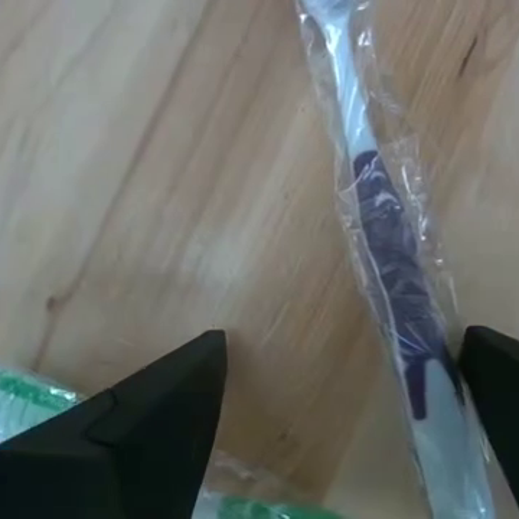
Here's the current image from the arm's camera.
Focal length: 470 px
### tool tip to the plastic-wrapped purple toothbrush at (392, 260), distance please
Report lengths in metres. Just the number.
0.024

